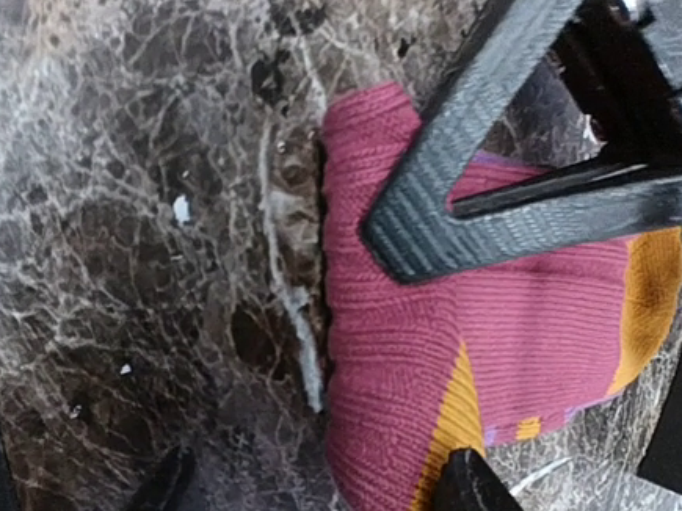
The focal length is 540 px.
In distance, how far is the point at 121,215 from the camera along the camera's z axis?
0.097 meters

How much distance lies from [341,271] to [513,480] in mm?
113

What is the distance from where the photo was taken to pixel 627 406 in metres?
0.207

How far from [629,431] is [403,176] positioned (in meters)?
0.194

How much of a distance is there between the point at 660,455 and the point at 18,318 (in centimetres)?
26.8

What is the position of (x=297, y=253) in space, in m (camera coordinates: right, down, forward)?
(-0.010, -0.001, 0.117)

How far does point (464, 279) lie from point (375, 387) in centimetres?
4.0

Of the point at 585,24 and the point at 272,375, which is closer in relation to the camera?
the point at 585,24

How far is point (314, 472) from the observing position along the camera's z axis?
125 mm

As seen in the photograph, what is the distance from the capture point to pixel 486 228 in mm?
95

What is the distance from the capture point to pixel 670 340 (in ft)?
0.735

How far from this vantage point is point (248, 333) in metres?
0.113

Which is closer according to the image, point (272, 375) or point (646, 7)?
point (646, 7)

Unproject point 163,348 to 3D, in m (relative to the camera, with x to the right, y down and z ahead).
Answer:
(-0.036, 0.019, 0.104)

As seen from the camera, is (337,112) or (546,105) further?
(546,105)

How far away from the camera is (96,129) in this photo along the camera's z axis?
93mm

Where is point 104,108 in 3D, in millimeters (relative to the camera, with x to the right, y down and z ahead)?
(-45, -28, 93)

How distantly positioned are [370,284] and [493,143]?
67 mm

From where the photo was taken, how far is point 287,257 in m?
0.116

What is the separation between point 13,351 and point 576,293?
13.9cm

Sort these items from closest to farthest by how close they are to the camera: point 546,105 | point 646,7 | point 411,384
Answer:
point 646,7 < point 411,384 < point 546,105

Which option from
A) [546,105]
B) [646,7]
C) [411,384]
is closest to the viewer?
[646,7]

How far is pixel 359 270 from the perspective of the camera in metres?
0.105
